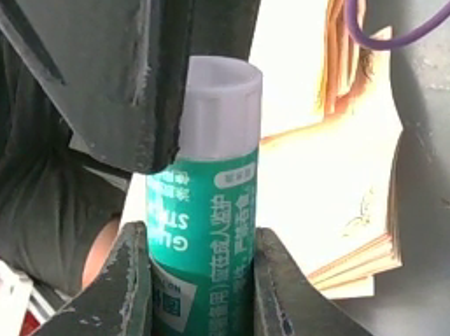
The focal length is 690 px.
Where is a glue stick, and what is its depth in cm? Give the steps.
Pixel: (202, 200)
Opposite edges: (151, 257), (253, 261)
Size in the image = √((253 − 151)² + (261 − 257)²) = 102 px
Physical size ≈ 1.7 cm
Depth = focal length × physical size / size in the image = 690 × 1.7 / 102 = 11.5 cm
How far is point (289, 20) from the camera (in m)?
0.540
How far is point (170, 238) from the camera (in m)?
0.112
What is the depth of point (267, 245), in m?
0.126
